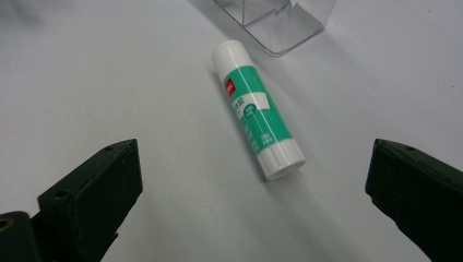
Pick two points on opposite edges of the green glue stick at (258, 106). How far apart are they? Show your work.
True span ≈ 2.4 cm
Endpoints: (237, 117), (272, 100)
Apparent span = √((272 − 237)² + (117 − 100)²) = 39 px
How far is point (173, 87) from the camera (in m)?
0.180
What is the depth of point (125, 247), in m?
0.133
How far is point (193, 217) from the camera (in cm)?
13.9
